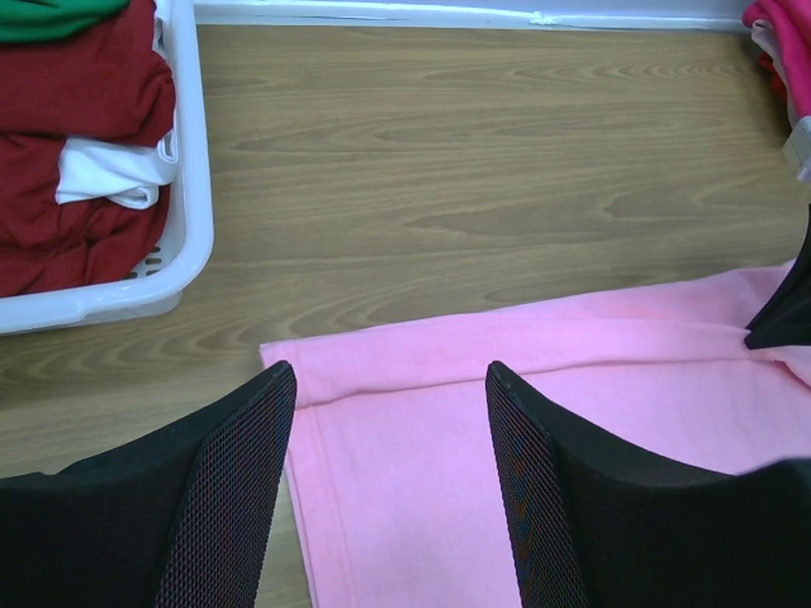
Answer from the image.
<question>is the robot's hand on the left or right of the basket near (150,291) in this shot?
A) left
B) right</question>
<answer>B</answer>
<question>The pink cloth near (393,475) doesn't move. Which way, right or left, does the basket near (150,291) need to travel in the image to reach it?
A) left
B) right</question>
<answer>B</answer>
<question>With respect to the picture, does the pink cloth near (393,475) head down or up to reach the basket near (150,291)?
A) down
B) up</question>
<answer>B</answer>
